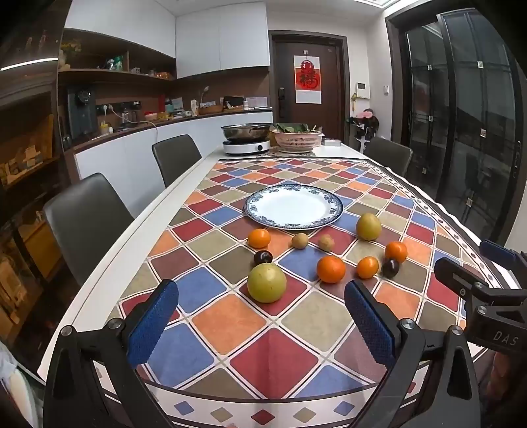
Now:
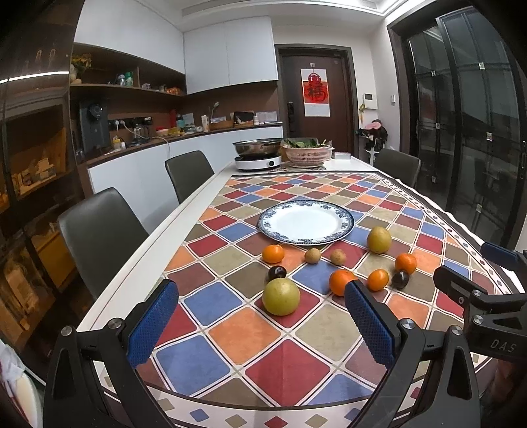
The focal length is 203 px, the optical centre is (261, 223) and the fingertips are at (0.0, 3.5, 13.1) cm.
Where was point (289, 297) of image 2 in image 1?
[274, 283]
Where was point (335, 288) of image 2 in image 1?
[323, 275]
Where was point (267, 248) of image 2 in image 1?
[253, 232]
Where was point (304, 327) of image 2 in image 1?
[290, 315]
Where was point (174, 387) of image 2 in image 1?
[157, 378]
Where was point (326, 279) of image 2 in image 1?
[313, 265]
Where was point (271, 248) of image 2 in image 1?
[257, 232]
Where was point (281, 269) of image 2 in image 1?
[267, 254]
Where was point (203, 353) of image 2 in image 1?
[186, 342]
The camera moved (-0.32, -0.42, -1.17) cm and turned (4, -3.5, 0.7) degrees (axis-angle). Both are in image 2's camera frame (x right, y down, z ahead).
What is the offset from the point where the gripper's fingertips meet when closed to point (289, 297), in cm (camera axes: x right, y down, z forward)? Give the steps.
Same point in image 1: (274, 283)
Lens distortion: small
With the camera's turn undone = (274, 283) rotated by (-4, 3.5, -0.7) degrees = (288, 299)
Shift in y = 299 - 297 = 2 px, too small to triangulate
Depth by eye: about 23.4 cm
Right of the camera: about 3.4 cm
Down from the camera: about 8.9 cm
From the fingertips = (right, down, depth) - fingertips = (3.4, 8.9, 23.4) - (0.0, 3.5, 13.1) = (3.4, 5.4, 10.3) cm
Between the fingers? no
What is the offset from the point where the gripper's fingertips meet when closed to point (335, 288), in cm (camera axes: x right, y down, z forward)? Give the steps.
Same point in image 1: (323, 275)
Lens distortion: small
With the camera's turn undone = (323, 275) rotated by (-4, 3.5, -0.7) degrees = (339, 291)
Shift in x = 339 - 335 = 4 px, too small to triangulate
Depth by eye: about 25.2 cm
Right of the camera: about 10.0 cm
Down from the camera: about 8.8 cm
From the fingertips = (right, down, depth) - fingertips = (10.0, 8.8, 25.2) - (0.0, 3.5, 13.1) = (10.0, 5.3, 12.1) cm
Between the fingers? no
